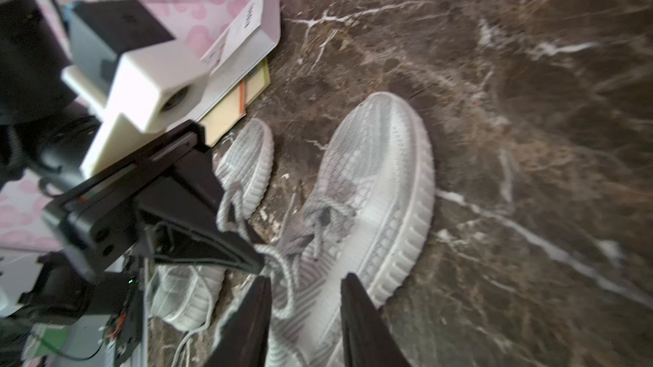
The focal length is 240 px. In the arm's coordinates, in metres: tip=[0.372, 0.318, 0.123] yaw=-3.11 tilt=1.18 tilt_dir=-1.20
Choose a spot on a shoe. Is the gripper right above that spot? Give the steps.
Shoe: pixel (184, 287)
Spot straight below the gripper: (406, 306)
Gap right in the image ≈ -0.223 m
Gap up in the image ≈ 0.022 m
Image right, in the arm's axes = (cos(yaw), sin(yaw)) = (cos(-3.11), sin(-3.11)) = (-1.000, -0.032)
Image up, in the arm's axes = (-sin(yaw), cos(yaw)) = (0.032, -1.000)
Move = gap right * image right + gap up * image up = -0.223 * (-1.000, -0.032) + 0.022 * (0.032, -1.000) = (0.224, -0.015) m
Target = tip + move = (0.372, 0.318) + (0.224, -0.015) = (0.596, 0.303) m
Distance to move = sqrt(0.224^2 + (-0.015)^2) = 0.225 m
Lined up (within 0.02 m)? 0.225 >= 0.02, so no
